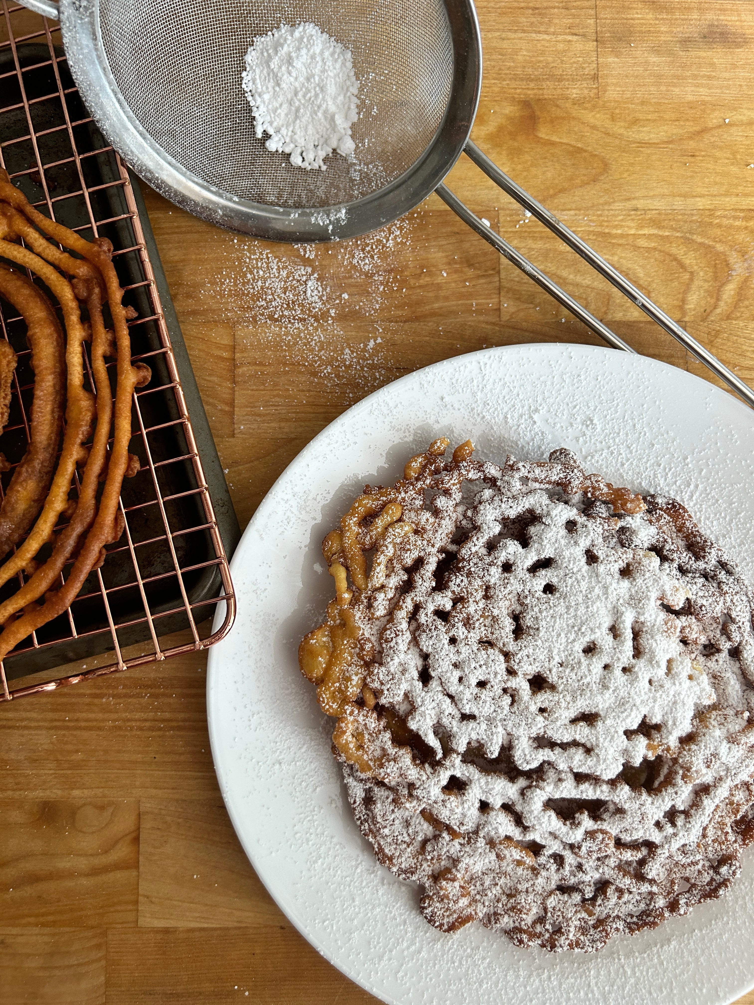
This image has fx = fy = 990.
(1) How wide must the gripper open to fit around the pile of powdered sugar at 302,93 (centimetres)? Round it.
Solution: 4 centimetres
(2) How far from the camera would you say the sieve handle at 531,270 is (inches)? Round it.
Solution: 16 inches
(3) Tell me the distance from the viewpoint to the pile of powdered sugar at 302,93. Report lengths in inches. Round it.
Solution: 16 inches
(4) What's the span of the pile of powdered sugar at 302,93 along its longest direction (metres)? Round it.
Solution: 0.06 metres
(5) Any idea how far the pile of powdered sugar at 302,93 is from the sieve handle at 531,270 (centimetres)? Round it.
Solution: 12 centimetres
